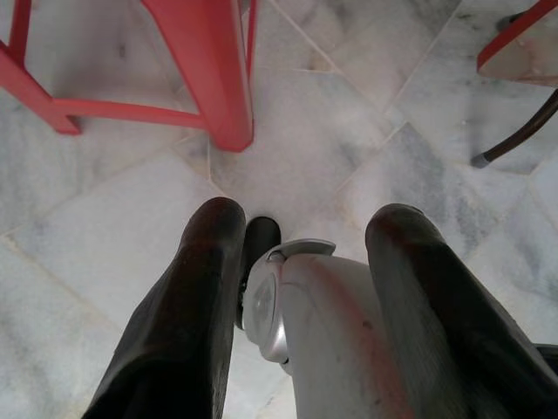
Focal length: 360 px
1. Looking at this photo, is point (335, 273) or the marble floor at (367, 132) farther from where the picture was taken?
marble floor at (367, 132)
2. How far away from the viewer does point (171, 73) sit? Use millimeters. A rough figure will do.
632
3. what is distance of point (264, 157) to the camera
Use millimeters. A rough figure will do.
647
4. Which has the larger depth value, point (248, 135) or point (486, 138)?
point (486, 138)
